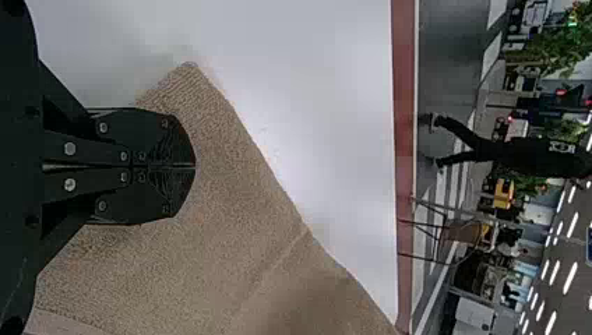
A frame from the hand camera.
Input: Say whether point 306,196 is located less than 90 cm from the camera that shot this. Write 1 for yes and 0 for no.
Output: 1
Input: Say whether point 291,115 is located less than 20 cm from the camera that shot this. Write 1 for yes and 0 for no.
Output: 0
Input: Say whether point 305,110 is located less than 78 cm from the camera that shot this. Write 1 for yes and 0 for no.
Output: 1
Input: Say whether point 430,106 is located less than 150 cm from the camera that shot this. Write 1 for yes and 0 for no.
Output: 0
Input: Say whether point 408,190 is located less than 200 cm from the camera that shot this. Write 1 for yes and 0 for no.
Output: 0
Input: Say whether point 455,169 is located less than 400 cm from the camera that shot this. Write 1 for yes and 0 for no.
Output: 0
